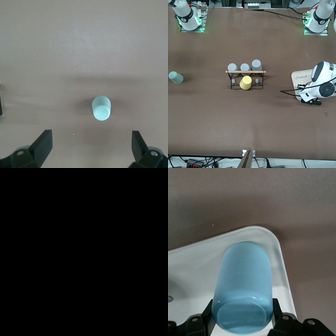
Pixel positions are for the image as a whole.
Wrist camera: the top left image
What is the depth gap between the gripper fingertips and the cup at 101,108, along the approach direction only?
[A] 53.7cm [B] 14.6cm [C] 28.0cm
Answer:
[C]
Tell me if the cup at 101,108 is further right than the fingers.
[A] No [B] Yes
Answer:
[B]
